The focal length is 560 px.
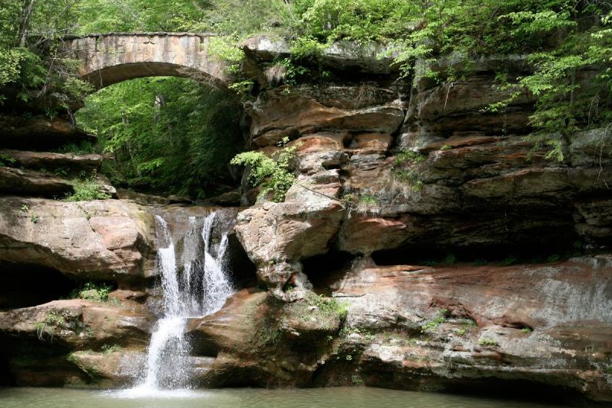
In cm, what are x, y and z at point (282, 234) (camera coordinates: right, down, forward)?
(-56, 72, 1324)

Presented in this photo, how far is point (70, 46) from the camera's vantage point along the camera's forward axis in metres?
18.0

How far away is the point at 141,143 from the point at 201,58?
9498mm

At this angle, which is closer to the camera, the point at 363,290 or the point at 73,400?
the point at 73,400

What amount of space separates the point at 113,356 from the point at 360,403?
558 centimetres

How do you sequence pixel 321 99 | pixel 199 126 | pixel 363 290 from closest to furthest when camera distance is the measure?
pixel 363 290
pixel 321 99
pixel 199 126

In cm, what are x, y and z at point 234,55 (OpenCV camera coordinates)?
(-202, -420, 1579)

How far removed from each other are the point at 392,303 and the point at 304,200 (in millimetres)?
3204

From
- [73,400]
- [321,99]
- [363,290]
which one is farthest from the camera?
[321,99]

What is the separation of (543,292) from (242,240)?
6853 millimetres

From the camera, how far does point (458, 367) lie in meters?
11.2

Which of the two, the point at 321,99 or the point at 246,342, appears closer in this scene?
the point at 246,342

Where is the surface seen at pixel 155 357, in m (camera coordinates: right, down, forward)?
(-3.34, 3.41, 12.55)

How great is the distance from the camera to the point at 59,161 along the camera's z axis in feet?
52.7

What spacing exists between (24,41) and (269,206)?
8672 mm

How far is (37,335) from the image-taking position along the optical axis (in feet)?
40.5

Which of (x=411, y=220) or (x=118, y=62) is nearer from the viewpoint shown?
(x=411, y=220)

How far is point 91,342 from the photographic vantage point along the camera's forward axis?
1247 cm

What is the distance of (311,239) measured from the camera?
1346 centimetres

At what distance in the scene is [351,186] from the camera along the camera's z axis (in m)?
14.2

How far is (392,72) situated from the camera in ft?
50.5

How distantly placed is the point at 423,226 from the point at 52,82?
11.5 meters

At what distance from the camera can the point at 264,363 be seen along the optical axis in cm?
1238
